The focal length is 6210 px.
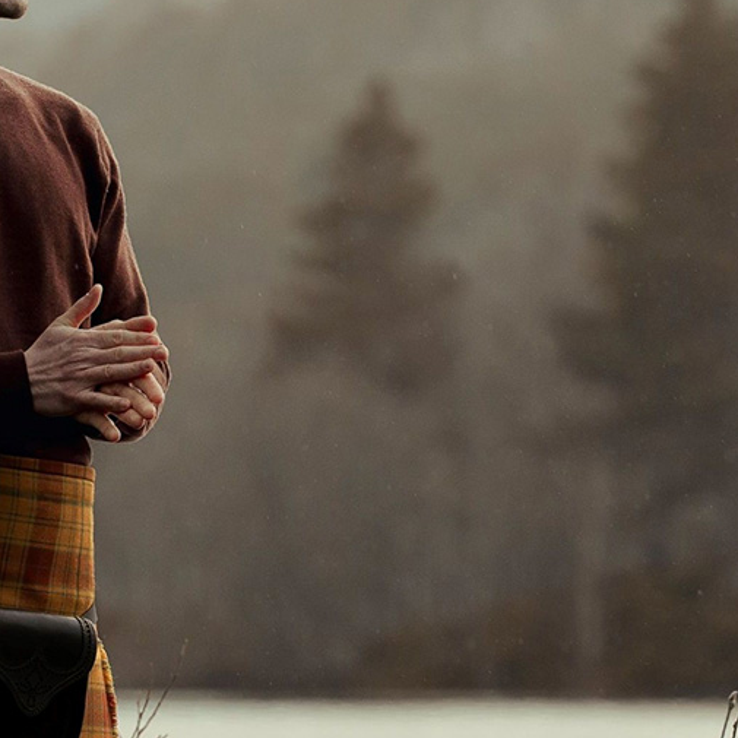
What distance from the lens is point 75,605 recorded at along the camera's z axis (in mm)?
7285

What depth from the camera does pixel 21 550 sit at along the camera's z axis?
23.7 feet

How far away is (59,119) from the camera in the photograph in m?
7.56

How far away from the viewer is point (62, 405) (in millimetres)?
7029

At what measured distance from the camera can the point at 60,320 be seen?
7.11 meters

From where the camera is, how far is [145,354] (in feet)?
23.4

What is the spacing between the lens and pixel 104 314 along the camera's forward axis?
7.69 meters

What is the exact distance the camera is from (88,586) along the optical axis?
7411 mm
